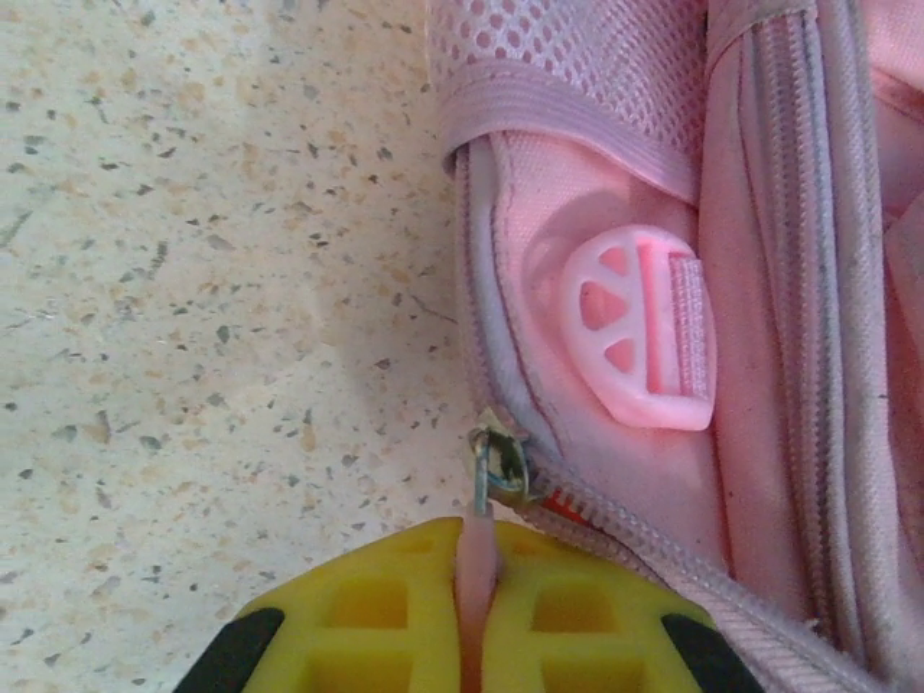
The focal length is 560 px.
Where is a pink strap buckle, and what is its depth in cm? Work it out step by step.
Pixel: (637, 314)
Edges: (638, 225), (638, 426)
Span in the image = 426 - 225 = 201 px
Real span ~ 3.6 cm
Distance = focal length * real span / span in the image = 560 * 3.6 / 201 = 10.0 cm
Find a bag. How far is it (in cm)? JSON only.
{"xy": [687, 179], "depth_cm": 11.4}
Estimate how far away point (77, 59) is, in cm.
10.5
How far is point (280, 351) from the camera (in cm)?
12.3
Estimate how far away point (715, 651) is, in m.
0.056
